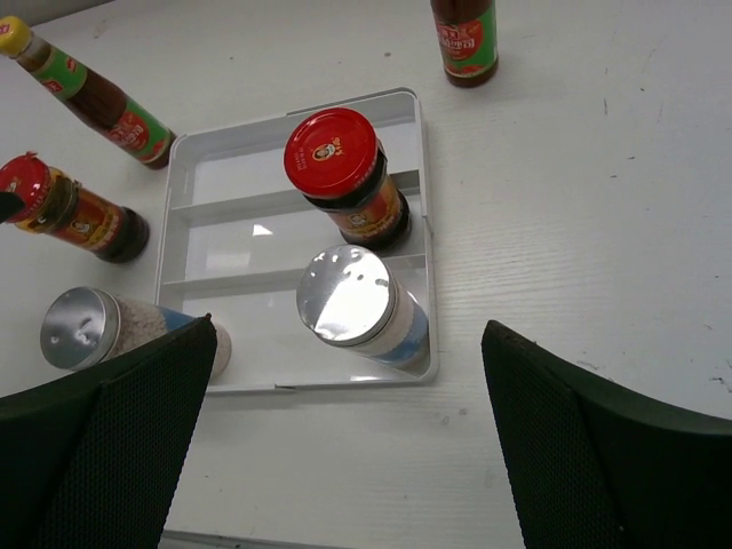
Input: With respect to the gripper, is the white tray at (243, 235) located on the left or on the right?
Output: left
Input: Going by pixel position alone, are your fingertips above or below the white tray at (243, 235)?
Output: below
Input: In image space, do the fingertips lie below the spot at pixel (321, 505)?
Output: no
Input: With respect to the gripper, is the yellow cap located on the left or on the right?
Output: left
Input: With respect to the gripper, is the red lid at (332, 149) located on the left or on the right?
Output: left
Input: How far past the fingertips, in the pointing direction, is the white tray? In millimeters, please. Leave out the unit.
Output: 249
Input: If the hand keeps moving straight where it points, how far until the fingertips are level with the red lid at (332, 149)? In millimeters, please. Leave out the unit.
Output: 172
